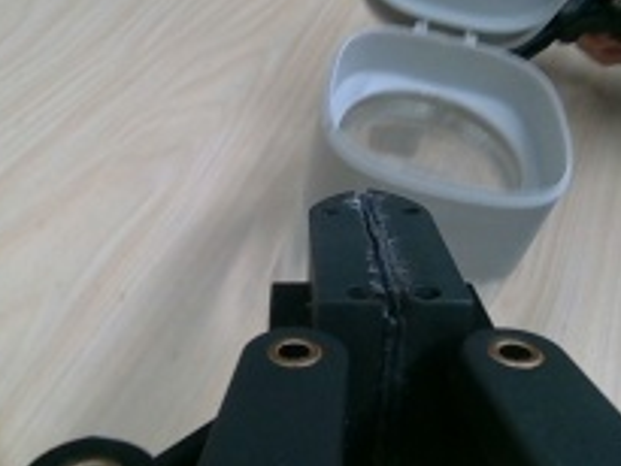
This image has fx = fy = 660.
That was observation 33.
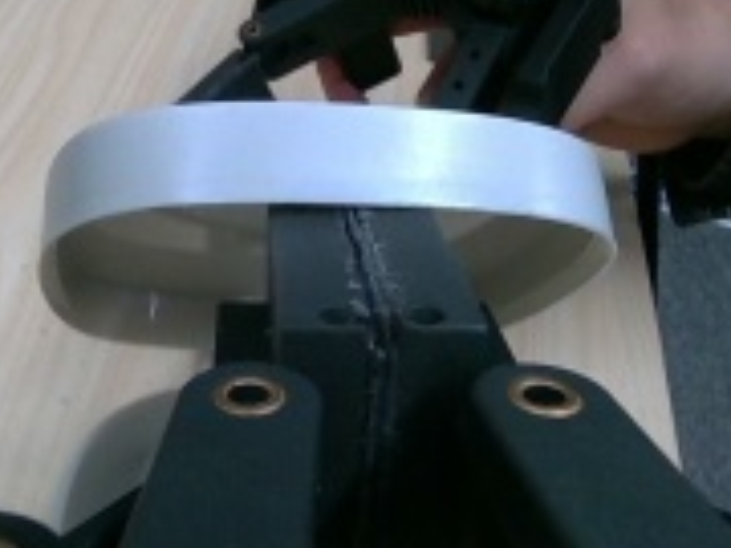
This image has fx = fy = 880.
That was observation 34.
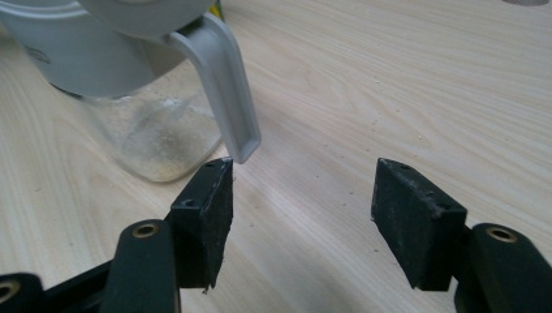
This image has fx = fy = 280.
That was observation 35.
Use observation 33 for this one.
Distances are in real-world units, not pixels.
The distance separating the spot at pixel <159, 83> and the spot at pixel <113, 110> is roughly 0.032 m.
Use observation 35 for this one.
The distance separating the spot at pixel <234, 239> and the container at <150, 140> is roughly 0.069 m.
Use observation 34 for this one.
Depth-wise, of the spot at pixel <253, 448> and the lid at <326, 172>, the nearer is the spot at pixel <253, 448>.
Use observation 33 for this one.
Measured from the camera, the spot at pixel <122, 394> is 0.229 m away.
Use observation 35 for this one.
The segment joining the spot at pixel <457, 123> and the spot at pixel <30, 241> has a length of 0.274 m.
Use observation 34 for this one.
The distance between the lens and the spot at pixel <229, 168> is 0.117 m.
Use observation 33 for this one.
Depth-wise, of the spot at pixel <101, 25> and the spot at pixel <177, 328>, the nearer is the spot at pixel <177, 328>.
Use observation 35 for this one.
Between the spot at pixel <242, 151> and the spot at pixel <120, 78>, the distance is 0.066 m.
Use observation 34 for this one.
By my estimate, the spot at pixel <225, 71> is 0.251 m from the camera.
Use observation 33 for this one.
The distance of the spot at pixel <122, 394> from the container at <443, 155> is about 0.141 m.
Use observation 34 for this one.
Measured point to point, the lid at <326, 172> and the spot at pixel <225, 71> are 0.147 m apart.
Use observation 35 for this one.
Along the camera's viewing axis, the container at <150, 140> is 0.149 m out.
